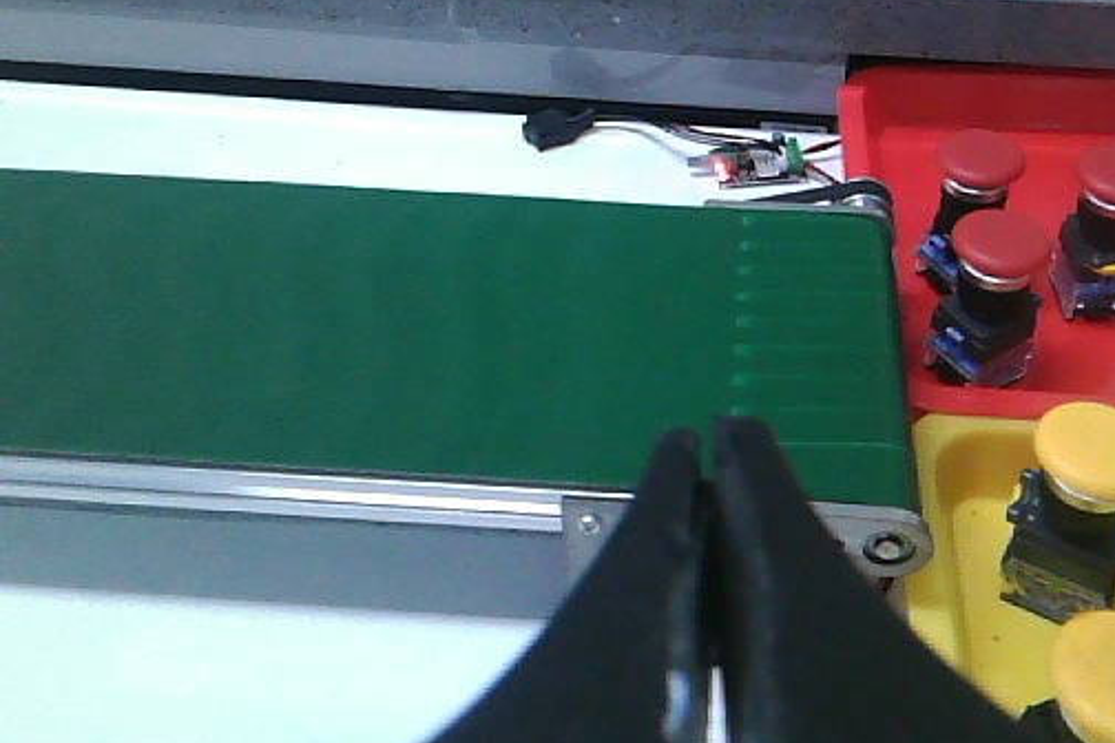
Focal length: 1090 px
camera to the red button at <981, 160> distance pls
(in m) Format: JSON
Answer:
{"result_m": 0.464}
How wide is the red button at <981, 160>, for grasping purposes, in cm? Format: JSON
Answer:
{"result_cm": 3.5}
